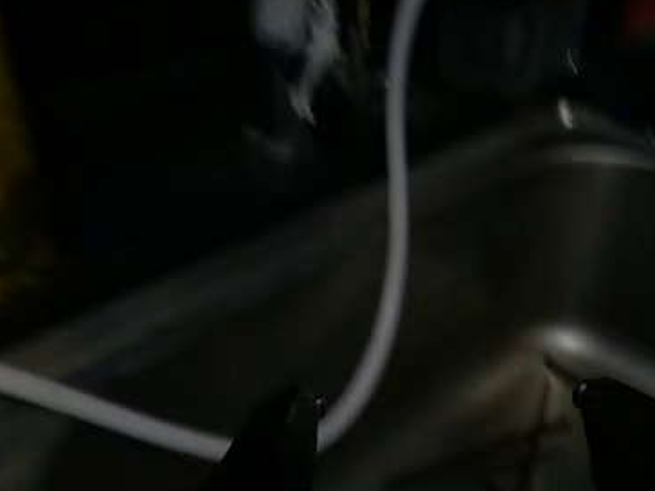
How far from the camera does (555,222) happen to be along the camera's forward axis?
0.55m

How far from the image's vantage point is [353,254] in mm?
427

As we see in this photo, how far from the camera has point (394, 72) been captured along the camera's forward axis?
0.42 meters

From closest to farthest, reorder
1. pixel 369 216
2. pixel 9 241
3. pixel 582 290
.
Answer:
pixel 9 241 < pixel 369 216 < pixel 582 290

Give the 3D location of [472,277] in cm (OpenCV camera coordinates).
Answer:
(10.3, 2.3, 52.0)

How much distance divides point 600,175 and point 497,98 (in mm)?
99

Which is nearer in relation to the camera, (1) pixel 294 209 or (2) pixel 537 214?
(1) pixel 294 209

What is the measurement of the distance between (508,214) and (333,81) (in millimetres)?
188

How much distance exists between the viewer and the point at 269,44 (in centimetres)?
41.2

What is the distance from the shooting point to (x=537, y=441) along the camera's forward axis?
20.64 inches

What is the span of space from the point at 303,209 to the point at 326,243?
0.02 m

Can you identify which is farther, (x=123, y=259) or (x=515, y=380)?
(x=515, y=380)

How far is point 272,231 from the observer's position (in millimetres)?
402

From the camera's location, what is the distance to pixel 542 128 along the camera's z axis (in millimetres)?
557

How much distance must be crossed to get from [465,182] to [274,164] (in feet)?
0.43

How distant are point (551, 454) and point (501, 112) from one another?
0.845 ft

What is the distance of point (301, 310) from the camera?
0.41 meters

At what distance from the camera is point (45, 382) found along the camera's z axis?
0.30 meters

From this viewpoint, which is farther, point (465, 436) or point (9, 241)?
point (465, 436)

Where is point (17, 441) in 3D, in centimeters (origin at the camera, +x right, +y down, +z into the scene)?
(-12.0, 7.6, 28.5)

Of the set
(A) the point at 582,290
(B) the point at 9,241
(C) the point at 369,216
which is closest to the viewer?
(B) the point at 9,241

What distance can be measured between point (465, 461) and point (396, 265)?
174mm

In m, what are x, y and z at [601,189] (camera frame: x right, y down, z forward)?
(0.205, -0.042, 0.540)
